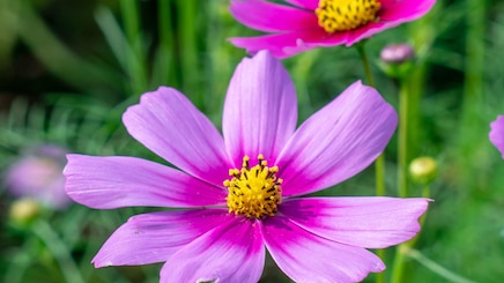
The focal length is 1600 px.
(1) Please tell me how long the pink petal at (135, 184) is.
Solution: 3.2cm
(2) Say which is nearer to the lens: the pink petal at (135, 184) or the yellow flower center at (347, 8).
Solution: the pink petal
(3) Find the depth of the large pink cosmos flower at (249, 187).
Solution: 33.7cm
